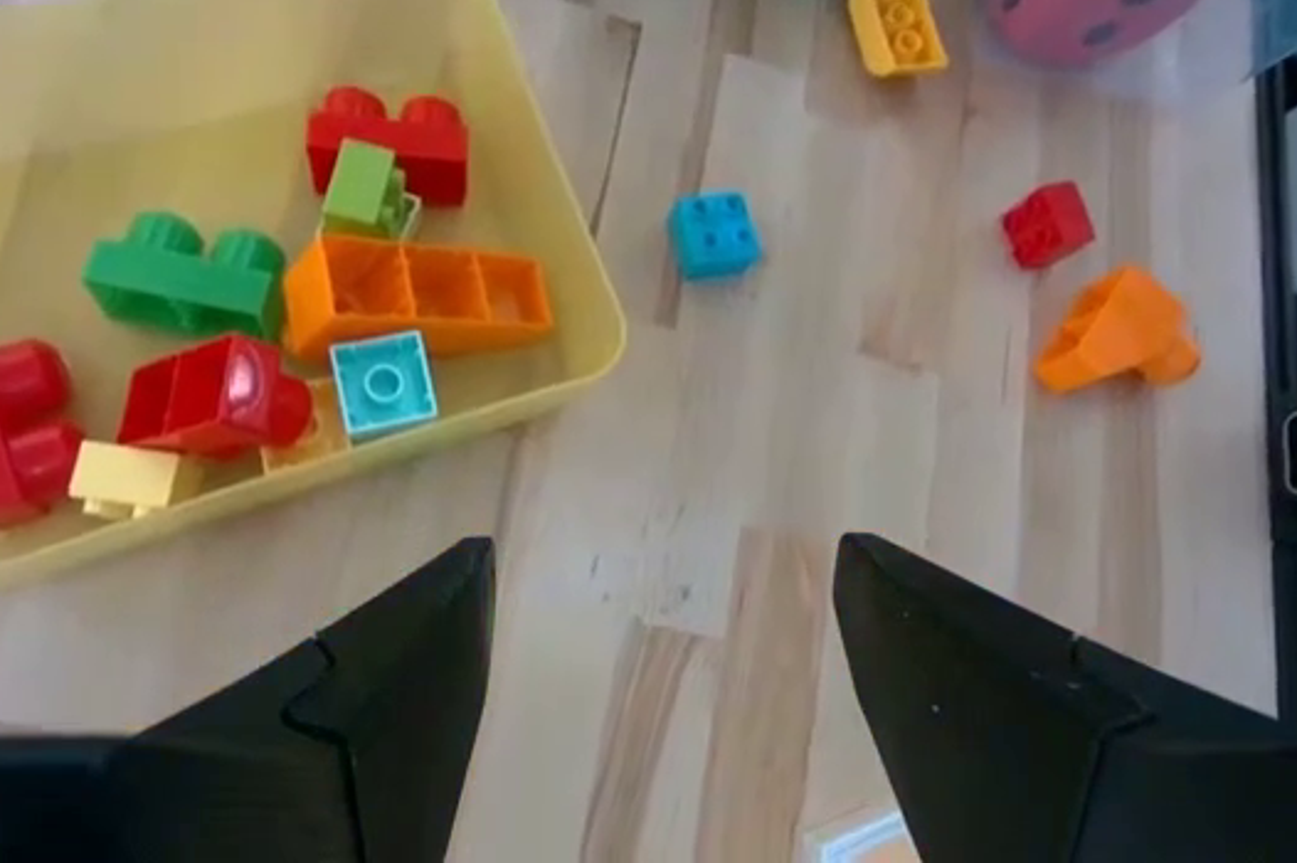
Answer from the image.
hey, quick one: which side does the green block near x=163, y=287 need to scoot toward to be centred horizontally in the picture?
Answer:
right
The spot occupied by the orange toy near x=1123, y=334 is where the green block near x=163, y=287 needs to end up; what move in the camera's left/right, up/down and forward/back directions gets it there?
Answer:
right 40.5 centimetres / down 0.7 centimetres / forward 8.2 centimetres
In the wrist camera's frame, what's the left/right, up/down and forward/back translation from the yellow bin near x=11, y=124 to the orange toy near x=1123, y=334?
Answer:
right 48.0 centimetres / down 7.7 centimetres / forward 5.7 centimetres
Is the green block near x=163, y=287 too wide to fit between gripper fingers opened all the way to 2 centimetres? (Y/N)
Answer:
Y
